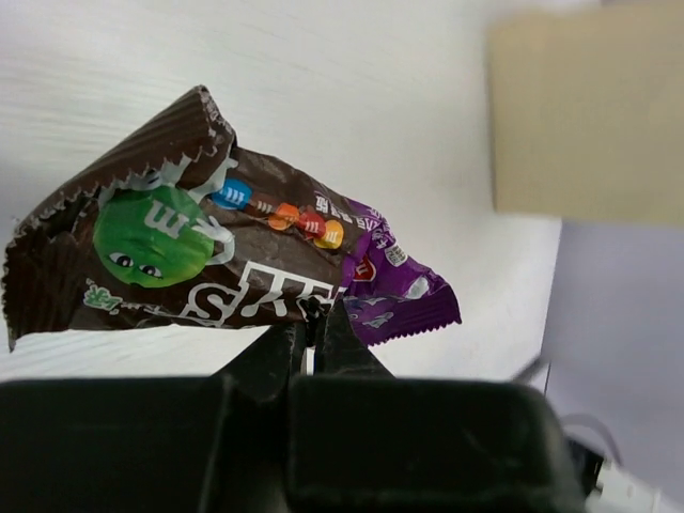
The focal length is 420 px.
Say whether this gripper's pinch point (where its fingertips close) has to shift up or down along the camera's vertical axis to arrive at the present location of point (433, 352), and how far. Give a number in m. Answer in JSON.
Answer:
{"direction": "down", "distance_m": 0.085}

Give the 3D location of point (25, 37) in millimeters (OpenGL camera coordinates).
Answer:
(-116, 83, -156)

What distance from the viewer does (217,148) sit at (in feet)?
0.289

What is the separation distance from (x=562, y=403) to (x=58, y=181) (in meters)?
0.985

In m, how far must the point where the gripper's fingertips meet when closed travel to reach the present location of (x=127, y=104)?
0.128

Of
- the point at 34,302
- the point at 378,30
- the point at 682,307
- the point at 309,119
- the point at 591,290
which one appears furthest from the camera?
the point at 591,290

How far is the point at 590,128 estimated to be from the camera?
40.3 centimetres

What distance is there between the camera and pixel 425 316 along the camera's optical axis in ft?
0.498

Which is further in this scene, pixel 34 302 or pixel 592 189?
pixel 592 189

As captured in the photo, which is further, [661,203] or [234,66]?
[661,203]

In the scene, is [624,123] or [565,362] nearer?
[624,123]

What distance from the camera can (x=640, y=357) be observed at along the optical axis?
77.2 cm

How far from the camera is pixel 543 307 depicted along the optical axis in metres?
0.779

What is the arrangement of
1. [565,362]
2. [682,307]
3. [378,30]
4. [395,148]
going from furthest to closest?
[565,362], [682,307], [395,148], [378,30]

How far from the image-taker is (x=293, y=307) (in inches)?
4.38

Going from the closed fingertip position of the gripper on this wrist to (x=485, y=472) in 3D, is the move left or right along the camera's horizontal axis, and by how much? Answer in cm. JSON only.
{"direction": "right", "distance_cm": 1.6}

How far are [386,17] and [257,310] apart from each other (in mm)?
281

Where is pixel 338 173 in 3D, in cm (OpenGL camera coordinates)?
(0.3, 6.2, -29.8)

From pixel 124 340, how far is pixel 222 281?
135mm

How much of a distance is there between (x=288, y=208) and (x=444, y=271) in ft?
1.219

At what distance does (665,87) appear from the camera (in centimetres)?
35.2

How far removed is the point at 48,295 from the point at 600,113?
0.457m

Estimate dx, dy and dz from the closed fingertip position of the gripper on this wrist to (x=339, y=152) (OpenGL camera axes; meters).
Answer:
(0.009, 0.093, -0.146)

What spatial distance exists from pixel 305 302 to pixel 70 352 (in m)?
0.137

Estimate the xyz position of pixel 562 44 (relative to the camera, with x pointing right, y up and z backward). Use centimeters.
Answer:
(20.5, 19.3, -37.1)

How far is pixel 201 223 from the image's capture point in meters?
0.092

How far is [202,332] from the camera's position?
23.7 cm
